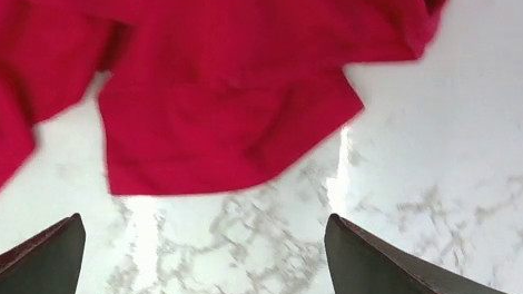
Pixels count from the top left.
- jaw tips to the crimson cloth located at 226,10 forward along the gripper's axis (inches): 5.5
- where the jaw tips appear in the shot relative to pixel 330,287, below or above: above
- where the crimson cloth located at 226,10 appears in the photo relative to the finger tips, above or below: above
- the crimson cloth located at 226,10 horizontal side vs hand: right
